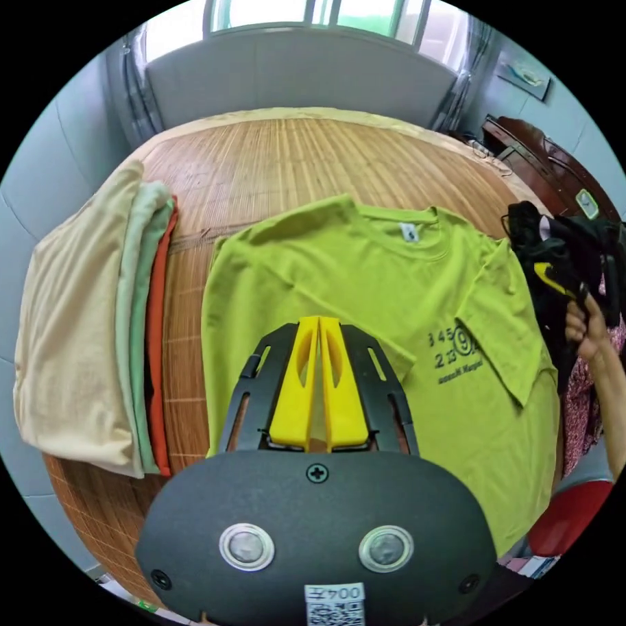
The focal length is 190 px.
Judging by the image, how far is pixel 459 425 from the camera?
6.81 inches

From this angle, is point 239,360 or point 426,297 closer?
point 239,360

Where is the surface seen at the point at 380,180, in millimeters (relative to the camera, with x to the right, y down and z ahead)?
(143, -286, 346)

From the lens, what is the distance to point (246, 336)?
184mm

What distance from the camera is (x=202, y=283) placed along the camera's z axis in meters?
0.224

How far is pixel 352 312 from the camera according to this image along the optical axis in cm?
21.5

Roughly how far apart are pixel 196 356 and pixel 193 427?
3.13 inches

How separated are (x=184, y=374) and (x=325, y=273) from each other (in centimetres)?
20.2

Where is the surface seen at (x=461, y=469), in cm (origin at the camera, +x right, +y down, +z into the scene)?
(19.1, 19.8, 15.0)

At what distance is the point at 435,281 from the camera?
9.59 inches

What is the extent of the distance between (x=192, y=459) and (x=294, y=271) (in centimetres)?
24.9

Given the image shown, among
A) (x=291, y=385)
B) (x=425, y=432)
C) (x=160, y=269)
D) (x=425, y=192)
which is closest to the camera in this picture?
(x=291, y=385)

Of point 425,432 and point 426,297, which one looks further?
point 426,297

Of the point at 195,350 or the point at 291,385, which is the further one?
the point at 195,350

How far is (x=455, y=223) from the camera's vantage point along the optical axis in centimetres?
29.8

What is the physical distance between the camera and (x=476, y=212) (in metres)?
0.363

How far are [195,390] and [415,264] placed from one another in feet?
1.058

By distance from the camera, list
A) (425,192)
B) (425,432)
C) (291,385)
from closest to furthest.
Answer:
(291,385) < (425,432) < (425,192)

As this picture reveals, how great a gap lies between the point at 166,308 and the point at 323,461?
256 mm

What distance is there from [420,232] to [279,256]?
231 millimetres

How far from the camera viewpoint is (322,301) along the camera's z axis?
8.49 inches

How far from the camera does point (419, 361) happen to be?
0.664 feet

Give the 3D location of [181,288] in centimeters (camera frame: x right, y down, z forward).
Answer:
(-17.3, -3.4, 22.0)
